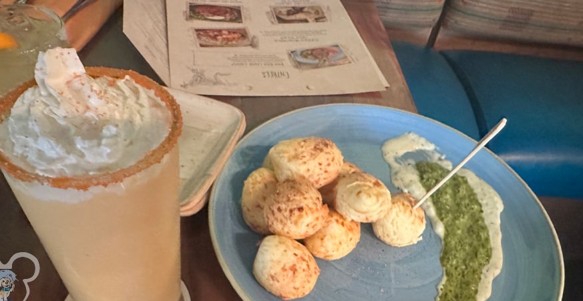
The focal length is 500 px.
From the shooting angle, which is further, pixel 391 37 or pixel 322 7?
pixel 391 37

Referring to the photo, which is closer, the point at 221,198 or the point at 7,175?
the point at 7,175

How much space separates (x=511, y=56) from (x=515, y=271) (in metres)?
1.03

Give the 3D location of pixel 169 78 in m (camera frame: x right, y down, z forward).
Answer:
(-0.19, -0.11, 0.77)

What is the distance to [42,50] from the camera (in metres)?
0.59

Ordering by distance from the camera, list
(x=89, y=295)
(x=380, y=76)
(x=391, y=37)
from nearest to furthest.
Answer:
(x=89, y=295)
(x=380, y=76)
(x=391, y=37)

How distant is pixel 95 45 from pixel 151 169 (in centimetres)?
57

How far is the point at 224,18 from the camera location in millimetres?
931

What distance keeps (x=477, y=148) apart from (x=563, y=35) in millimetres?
1130

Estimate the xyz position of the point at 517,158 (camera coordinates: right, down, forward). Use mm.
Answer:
(548, 19, 1204)

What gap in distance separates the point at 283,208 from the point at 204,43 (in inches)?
17.4

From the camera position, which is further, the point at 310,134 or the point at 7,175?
the point at 310,134

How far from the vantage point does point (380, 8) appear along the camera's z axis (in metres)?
1.47

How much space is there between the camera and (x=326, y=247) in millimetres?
550

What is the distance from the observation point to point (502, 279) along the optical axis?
1.98ft

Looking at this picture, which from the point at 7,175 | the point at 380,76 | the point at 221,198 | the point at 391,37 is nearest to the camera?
the point at 7,175

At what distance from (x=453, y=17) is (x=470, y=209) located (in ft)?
3.12

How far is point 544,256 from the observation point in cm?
62

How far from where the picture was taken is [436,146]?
777 millimetres

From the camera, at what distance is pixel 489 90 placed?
131 cm

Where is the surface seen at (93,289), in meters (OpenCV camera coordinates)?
(-0.16, 0.11, 0.40)

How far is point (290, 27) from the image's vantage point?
0.94 metres

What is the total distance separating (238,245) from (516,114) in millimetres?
951
